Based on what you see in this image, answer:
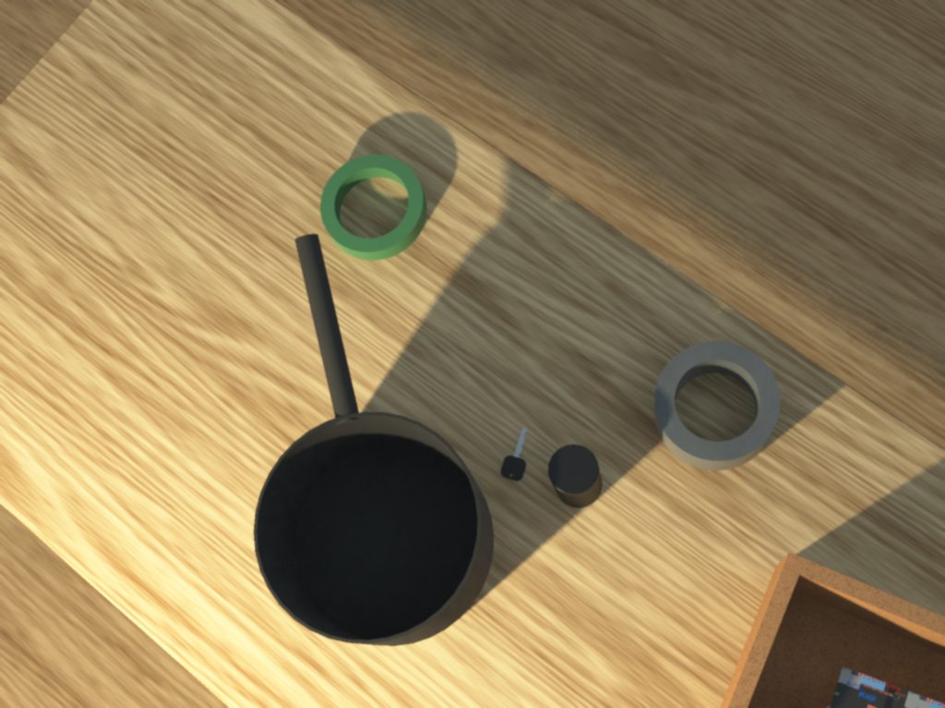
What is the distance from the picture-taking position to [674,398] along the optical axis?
3.761 ft

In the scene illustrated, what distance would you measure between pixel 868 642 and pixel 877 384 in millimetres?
940

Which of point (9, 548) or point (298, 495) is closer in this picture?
point (298, 495)

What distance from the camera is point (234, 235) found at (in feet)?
4.28

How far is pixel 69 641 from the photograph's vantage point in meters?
2.05

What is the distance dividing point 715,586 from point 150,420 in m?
0.57

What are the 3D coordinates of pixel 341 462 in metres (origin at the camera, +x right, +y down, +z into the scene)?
(-0.126, 0.105, 1.219)

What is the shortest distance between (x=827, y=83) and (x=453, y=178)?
1.08m

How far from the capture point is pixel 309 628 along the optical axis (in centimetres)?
106.9

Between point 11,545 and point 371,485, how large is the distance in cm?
114.0

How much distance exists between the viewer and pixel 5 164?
136.3cm

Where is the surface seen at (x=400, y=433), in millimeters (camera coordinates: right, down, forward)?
(-66, 74, 1173)

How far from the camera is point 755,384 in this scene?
1.15 m

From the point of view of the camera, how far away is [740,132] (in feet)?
6.97

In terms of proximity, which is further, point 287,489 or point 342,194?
point 342,194

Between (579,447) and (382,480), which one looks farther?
(382,480)

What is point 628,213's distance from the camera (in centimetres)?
211.4
